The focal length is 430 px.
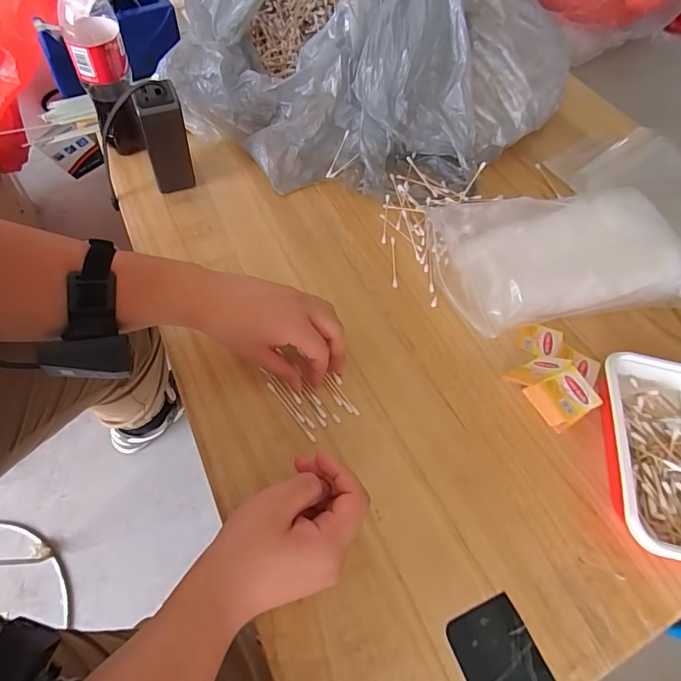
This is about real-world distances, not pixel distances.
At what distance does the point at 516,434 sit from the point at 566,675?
6.82 inches

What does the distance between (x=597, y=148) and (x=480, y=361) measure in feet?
1.40

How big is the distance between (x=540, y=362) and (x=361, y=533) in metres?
0.25

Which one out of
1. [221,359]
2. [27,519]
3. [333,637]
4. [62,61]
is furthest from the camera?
[27,519]

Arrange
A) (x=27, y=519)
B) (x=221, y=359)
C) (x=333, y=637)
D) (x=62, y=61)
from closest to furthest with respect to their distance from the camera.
1. (x=333, y=637)
2. (x=221, y=359)
3. (x=62, y=61)
4. (x=27, y=519)

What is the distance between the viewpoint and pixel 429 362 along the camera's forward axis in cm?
47.5

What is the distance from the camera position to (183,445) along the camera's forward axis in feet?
2.91

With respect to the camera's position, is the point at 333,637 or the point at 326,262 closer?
the point at 333,637

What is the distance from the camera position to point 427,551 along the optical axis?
41.0 cm

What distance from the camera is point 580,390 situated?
0.46 meters

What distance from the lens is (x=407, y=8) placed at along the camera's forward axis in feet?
1.55

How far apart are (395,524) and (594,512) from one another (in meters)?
0.18

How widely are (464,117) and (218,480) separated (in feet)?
1.61

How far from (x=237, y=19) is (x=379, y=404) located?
553mm

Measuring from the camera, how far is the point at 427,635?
38.8 cm

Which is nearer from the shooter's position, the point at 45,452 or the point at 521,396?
the point at 521,396

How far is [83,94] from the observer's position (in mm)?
587

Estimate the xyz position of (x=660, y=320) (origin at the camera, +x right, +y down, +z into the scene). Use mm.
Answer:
(356, -32, 549)

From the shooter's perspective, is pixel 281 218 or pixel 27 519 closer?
pixel 281 218

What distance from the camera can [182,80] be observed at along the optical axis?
20.71 inches

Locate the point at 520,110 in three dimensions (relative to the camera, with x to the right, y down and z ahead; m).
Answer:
(0.234, -0.308, 0.567)

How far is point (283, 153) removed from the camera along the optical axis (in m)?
0.53

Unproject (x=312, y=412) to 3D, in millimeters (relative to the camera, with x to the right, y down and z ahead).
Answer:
(-31, 63, 431)
